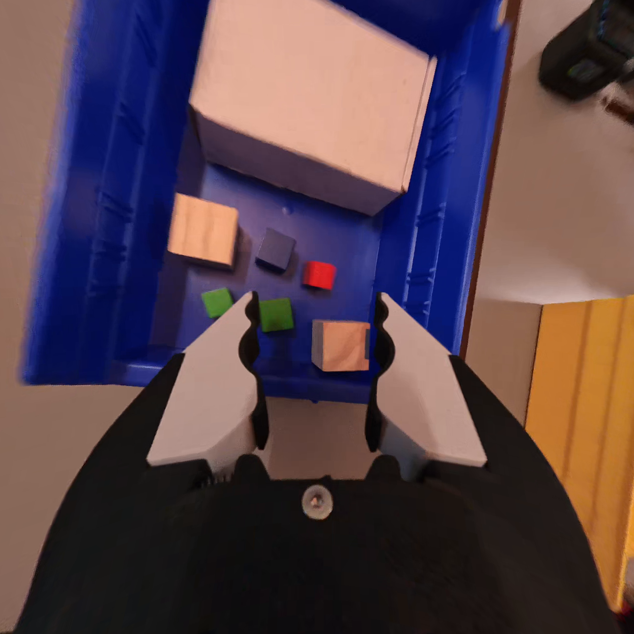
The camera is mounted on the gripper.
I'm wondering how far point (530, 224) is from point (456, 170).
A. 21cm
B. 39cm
A.
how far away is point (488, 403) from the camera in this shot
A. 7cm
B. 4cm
A.
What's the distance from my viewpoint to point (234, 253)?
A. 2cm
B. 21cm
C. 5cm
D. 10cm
B.
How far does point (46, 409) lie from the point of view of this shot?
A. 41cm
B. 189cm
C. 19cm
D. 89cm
C.
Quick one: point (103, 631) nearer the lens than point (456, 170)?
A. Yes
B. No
A.
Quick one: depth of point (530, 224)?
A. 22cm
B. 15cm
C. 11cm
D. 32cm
D.
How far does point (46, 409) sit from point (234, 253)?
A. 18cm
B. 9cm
A.
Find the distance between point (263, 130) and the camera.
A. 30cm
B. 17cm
B.
